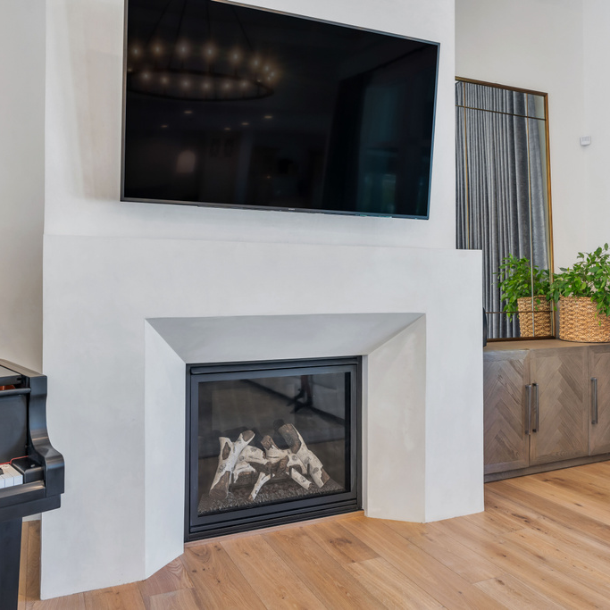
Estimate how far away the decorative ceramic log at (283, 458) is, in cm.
242.2
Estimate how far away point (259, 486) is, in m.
2.377
